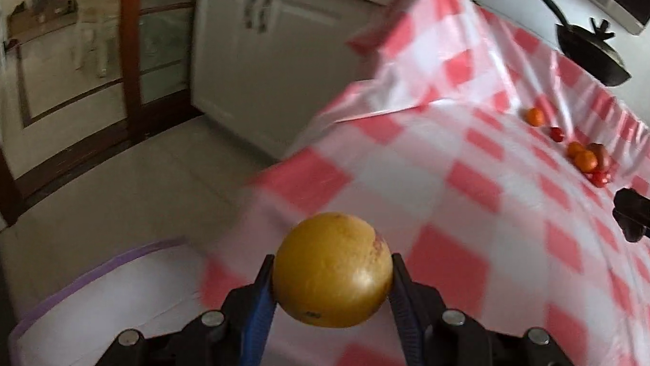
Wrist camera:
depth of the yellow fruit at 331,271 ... 94 mm.
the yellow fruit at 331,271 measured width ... 42 mm.
